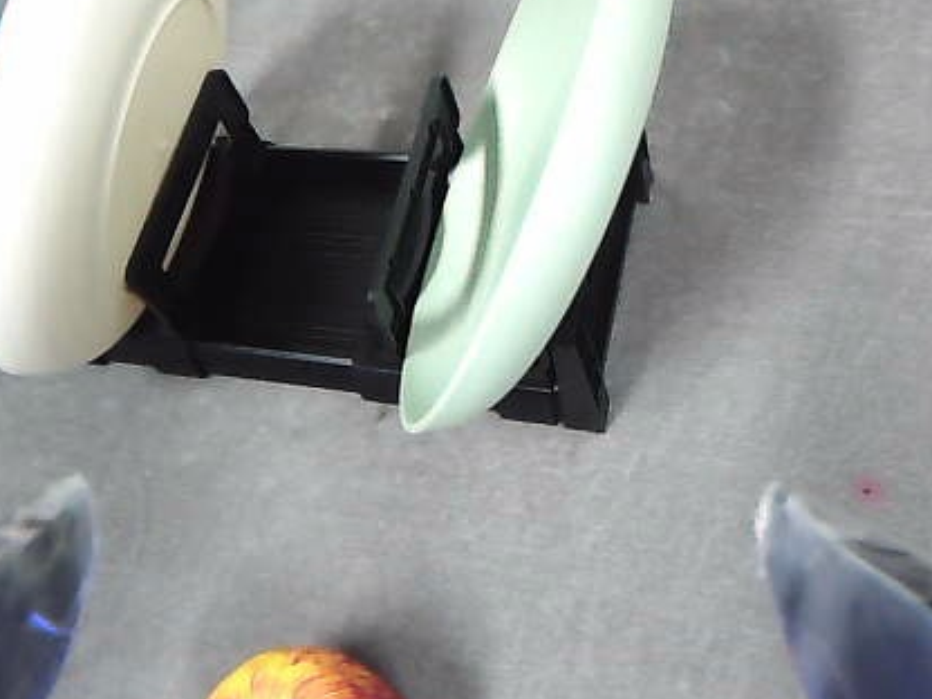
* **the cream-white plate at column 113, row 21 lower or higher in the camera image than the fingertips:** Higher.
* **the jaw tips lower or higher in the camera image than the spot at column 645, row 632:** Higher.
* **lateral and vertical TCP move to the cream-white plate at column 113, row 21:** Left by 9.7 cm, up by 4.5 cm.
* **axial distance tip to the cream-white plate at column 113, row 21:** 20.8 cm.
